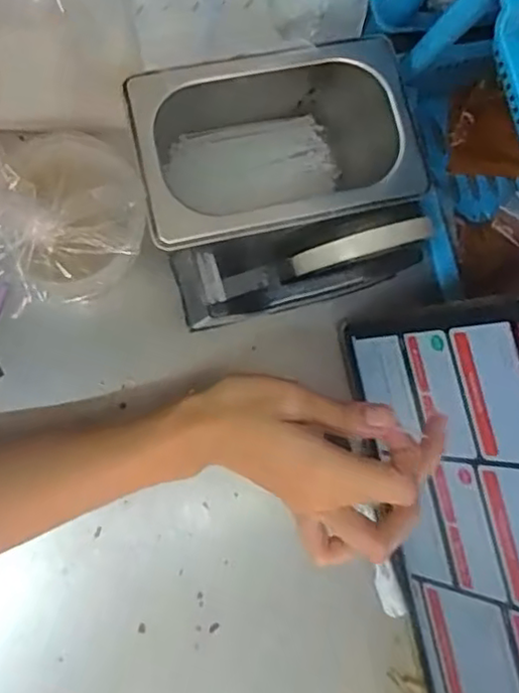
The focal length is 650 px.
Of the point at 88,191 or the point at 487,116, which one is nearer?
the point at 88,191

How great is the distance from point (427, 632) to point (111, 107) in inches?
15.89

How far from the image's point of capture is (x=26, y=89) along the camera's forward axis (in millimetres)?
421

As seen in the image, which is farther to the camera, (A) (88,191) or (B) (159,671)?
(B) (159,671)

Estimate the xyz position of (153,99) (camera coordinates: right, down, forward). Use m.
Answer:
(-0.064, -0.149, 0.362)

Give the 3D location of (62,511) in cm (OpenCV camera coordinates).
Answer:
(-11.4, 8.9, 38.6)

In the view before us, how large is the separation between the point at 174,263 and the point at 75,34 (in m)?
0.179

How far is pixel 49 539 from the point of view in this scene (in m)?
0.443

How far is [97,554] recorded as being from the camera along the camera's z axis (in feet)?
1.481

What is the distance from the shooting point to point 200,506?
0.468 metres

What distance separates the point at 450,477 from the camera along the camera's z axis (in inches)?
16.80

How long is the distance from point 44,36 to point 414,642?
19.09 inches

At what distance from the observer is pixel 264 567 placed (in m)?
0.479

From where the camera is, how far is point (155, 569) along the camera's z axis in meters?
0.461

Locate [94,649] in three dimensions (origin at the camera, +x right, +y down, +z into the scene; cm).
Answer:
(-10.9, 18.5, 45.3)

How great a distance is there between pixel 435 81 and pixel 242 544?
0.360m

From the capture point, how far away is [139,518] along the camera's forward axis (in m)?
0.457

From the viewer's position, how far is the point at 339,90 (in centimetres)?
42.3

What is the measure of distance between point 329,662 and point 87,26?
458 millimetres

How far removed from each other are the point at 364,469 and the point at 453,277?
163 mm

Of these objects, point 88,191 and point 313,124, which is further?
point 313,124
